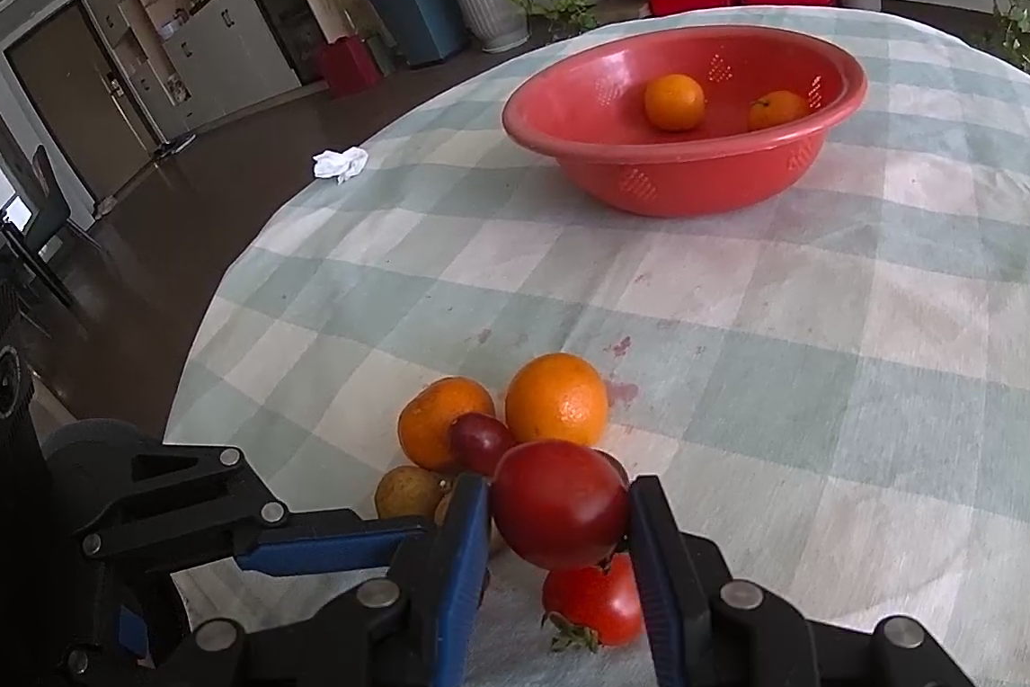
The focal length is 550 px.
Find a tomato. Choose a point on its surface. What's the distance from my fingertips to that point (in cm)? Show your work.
Where the fingertips would meet: pixel (560, 504), depth ≈ 12.9 cm
Tomato: pixel (561, 500), depth ≈ 11.0 cm
Ahead = object depth - fingertip depth = 11.0 - 12.9 = -1.9 cm
Right of the fingertips ≈ 0.0 cm
Down from the fingertips ≈ -0.6 cm
Distance = √(ahead² + right² + down²) = √((-1.9)² + 0.0² + (-0.6)²) = 2.0 cm
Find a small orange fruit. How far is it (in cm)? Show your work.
Location: (555, 395)
Edge pixels: (505, 396), (607, 400)
Size in the image = √((607 - 505)² + (400 - 396)²) = 102 px
Physical size ≈ 3.4 cm
Depth = focal length × physical size / size in the image = 550 × 3.4 / 102 = 18.3 cm
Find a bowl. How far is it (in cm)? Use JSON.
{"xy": [581, 111], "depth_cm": 32.5}
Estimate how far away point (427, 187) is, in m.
0.373
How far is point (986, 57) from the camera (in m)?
0.312
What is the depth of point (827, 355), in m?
0.191
